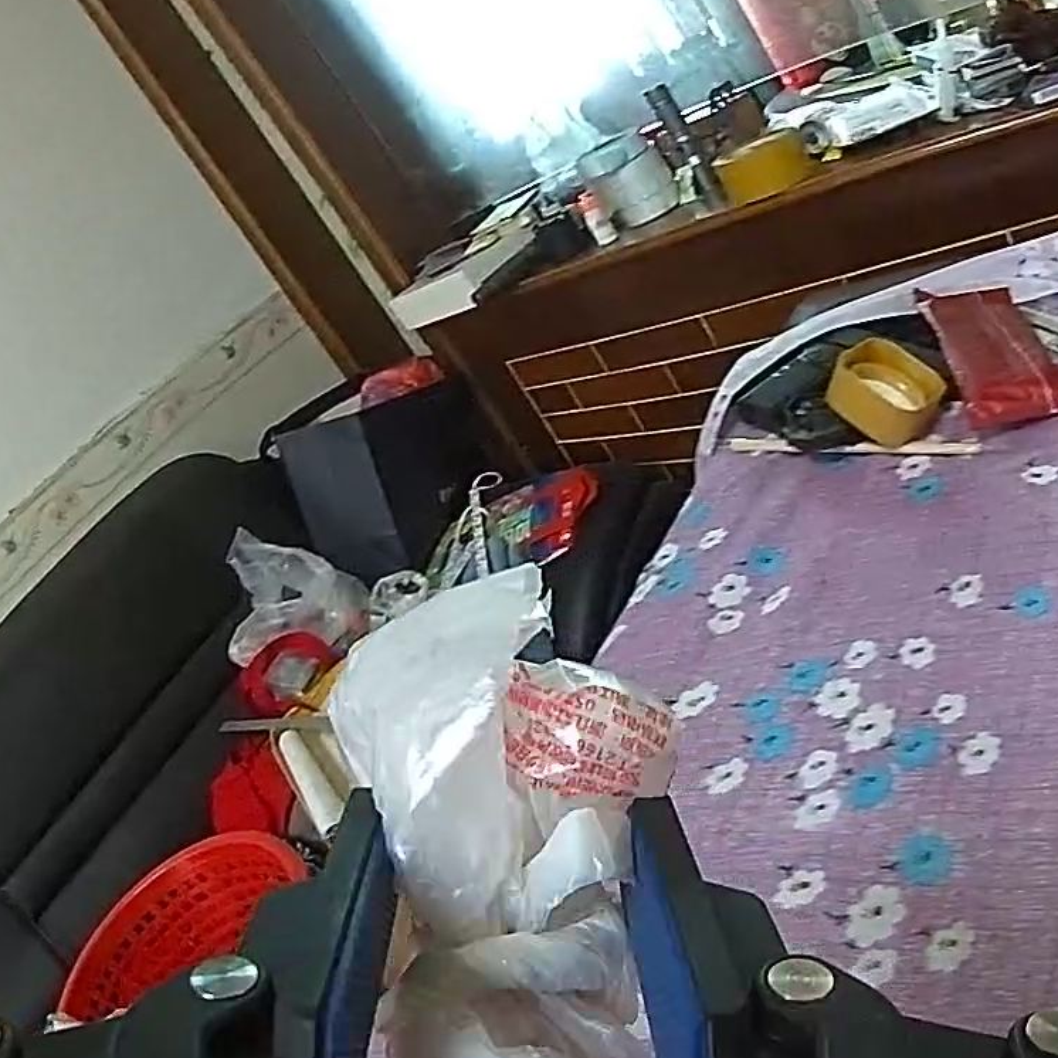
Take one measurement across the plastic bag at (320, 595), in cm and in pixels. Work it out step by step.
True size ≈ 17.4 cm
Opposite edges: (250, 596), (367, 595)
Apparent size = sqrt((367 - 250)^2 + (596 - 595)^2) = 117 px
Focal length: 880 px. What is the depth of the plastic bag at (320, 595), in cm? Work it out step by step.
Depth = focal length * true size / apparent size = 880 * 17.4 / 117 = 130.9 cm
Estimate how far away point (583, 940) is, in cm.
10.4
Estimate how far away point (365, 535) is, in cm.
132.0
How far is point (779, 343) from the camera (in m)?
0.633
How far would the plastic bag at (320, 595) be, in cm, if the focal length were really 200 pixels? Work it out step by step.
Depth = focal length * true size / apparent size = 200 * 17.4 / 117 = 29.7 cm
